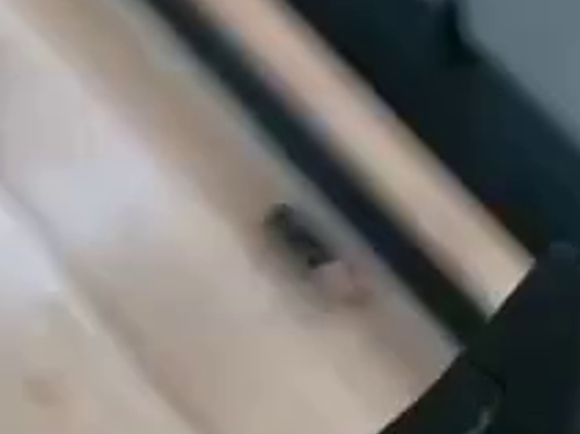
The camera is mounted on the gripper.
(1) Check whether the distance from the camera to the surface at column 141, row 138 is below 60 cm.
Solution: yes
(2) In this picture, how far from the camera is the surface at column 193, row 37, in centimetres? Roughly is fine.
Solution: approx. 42 cm
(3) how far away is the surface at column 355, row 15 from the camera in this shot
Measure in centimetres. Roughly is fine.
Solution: approx. 75 cm
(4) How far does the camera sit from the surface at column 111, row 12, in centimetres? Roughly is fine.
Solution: approx. 44 cm
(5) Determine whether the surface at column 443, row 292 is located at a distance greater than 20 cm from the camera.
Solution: yes
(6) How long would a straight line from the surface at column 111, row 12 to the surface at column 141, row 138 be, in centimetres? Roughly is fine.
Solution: approx. 7 cm
